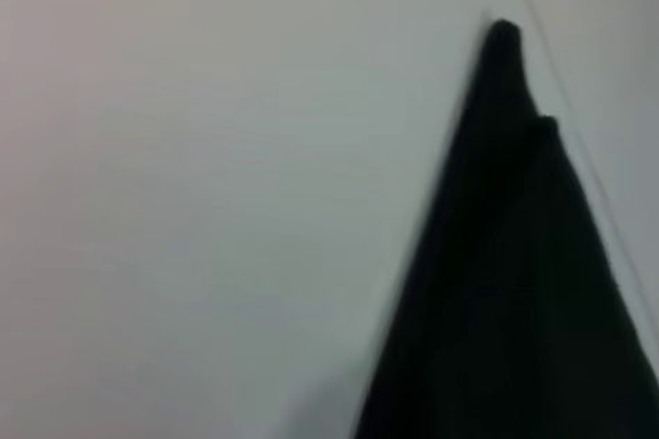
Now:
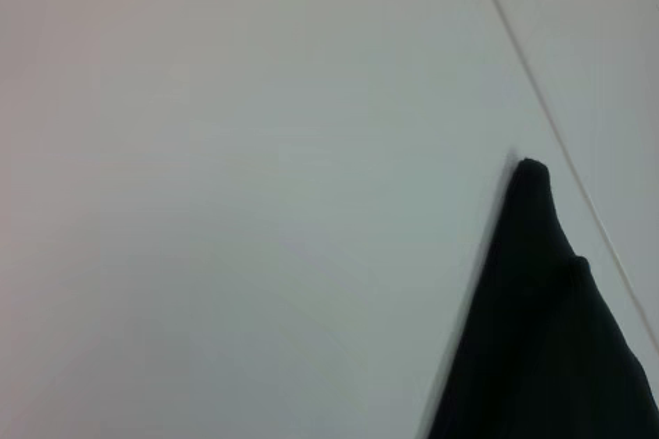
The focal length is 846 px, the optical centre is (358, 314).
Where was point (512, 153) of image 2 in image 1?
[486, 14]
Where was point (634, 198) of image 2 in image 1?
[599, 79]
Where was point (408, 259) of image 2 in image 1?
[389, 108]
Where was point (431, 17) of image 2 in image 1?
out of view
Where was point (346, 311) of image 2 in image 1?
[331, 149]
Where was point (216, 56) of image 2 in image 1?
out of view
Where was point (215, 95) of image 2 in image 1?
out of view
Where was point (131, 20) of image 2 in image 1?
out of view
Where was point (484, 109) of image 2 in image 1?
out of view
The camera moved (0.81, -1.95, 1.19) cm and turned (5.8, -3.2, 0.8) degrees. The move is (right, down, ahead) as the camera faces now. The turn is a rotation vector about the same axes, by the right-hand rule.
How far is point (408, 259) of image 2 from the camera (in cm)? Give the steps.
Same point in image 1: (389, 108)
Lens distortion: small
Without the rotation = (389, 108) rotated by (-5.8, 3.2, -0.8) degrees = (433, 196)
Parallax in y = 196 − 259 = -63 px
Pixels from centre = 196 − 314 = -118 px
Depth = (focal length × move down − pixels from centre × move ahead) / parallax = (846 × (-1.95) − (-118) × 1.19) / (-63) = (-1649.7 − (-140.42)) / (-63) = -1509.28 / (-63) = 24.0 cm
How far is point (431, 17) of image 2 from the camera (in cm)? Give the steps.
Same point in image 1: out of view, so can't triangulate
Estimated depth ≈ 28.3 cm
